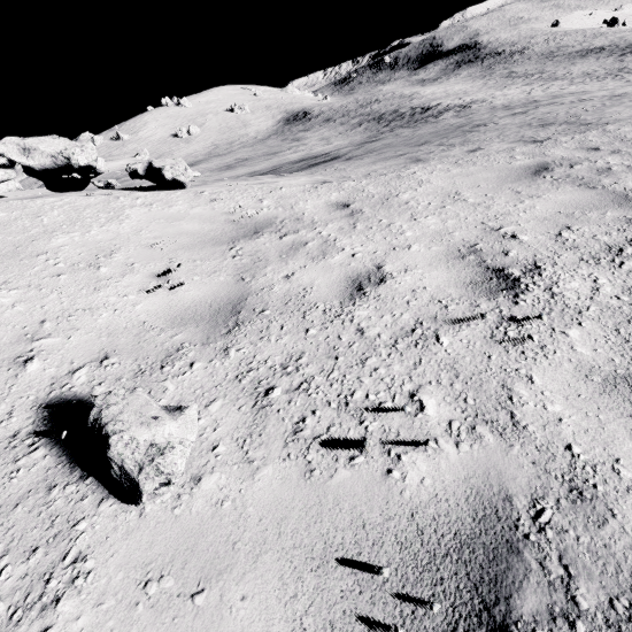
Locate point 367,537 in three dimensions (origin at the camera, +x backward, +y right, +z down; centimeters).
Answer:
(-140, 20, 86)

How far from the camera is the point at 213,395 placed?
2231mm

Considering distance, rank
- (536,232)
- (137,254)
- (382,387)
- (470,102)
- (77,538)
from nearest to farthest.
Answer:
1. (77,538)
2. (382,387)
3. (536,232)
4. (137,254)
5. (470,102)

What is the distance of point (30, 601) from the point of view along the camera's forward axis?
1.38 metres

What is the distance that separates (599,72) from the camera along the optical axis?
48.9m

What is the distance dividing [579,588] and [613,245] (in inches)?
113

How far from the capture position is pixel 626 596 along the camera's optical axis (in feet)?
3.74

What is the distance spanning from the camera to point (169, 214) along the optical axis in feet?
15.7

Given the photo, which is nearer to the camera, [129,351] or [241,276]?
[129,351]

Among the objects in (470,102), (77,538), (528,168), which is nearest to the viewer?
(77,538)

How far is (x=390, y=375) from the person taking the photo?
2.15 meters

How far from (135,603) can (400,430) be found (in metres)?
1.29

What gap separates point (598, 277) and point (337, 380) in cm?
208

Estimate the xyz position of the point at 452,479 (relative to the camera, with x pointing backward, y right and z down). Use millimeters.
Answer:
(-1551, 579, 700)

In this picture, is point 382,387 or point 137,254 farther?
point 137,254

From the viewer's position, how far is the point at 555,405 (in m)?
1.80

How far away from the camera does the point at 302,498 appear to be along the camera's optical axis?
1.58m

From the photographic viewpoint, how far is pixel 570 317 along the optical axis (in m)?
2.34

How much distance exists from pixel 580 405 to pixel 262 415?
160 centimetres

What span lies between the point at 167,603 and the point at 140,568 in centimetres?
20

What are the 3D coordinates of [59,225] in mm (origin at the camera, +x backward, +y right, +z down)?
(-4370, -3051, -1063)

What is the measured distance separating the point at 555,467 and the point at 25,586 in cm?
222

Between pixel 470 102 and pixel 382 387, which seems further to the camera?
pixel 470 102
